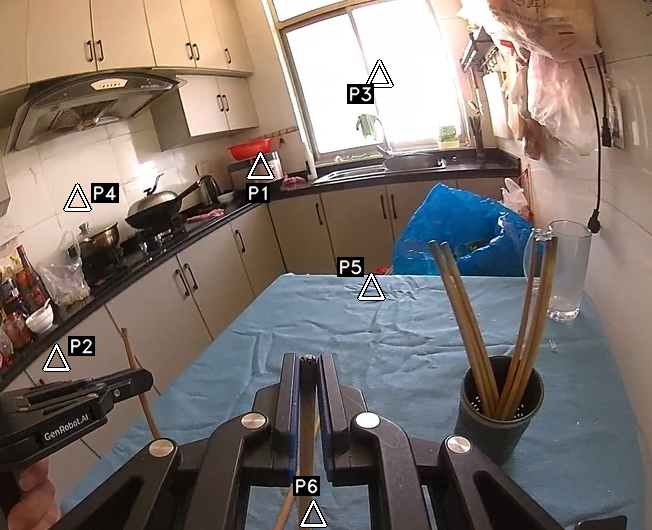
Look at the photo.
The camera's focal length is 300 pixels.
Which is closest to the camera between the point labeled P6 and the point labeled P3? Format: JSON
{"estimate": "point labeled P6"}
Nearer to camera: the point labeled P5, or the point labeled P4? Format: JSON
{"estimate": "point labeled P5"}
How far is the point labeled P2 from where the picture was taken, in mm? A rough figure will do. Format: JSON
{"estimate_mm": 611}
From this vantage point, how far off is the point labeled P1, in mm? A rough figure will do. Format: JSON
{"estimate_mm": 1646}
